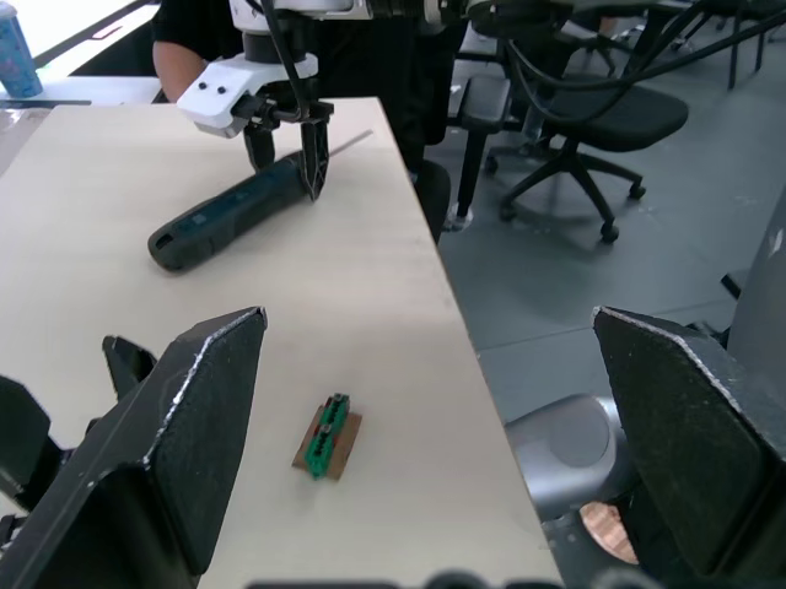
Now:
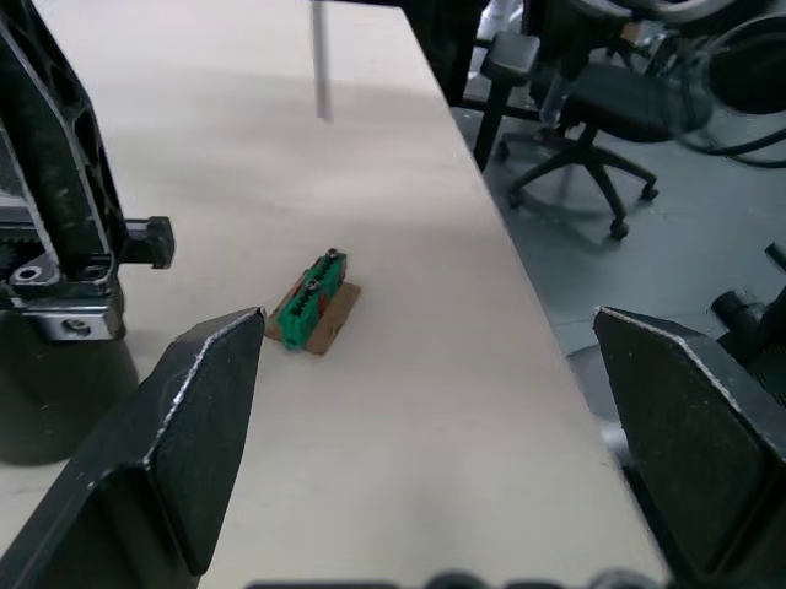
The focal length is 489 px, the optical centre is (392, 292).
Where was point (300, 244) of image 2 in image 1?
[313, 380]
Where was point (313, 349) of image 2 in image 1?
[331, 475]
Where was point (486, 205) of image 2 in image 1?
[455, 319]
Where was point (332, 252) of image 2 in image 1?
[337, 396]
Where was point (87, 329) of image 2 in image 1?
hidden
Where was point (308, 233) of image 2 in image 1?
[318, 368]
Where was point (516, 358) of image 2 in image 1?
[479, 465]
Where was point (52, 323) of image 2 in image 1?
hidden
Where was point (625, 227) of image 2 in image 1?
[615, 230]
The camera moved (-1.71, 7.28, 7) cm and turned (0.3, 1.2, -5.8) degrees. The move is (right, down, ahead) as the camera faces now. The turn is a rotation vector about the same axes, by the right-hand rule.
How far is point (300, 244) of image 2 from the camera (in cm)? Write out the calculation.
In image 1: (313, 380)
Lens distortion: small
With the camera's turn undone = (313, 380) rotated by (-0.3, -1.2, 5.8) degrees = (294, 374)
Shift in y = 374 - 244 = 130 px
Pixels from centre = 374 - 292 = 82 px
Depth = (focal length · move down - pixels from centre · move ahead) / shift = (489 · 7.28 - 82 · 7) / 130 = (3559.92 - 574) / 130 = 2985.92 / 130 = 23.0 cm
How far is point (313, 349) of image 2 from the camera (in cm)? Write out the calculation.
In image 1: (331, 475)
Lens distortion: small
With the camera's turn undone = (331, 475) rotated by (-0.3, -1.2, 5.8) degrees = (302, 471)
Shift in y = 471 - 349 = 122 px
Pixels from centre = 471 - 292 = 179 px
Depth = (focal length · move down - pixels from centre · move ahead) / shift = (489 · 7.28 - 179 · 7) / 122 = (3559.92 - 1253) / 122 = 2306.92 / 122 = 18.9 cm
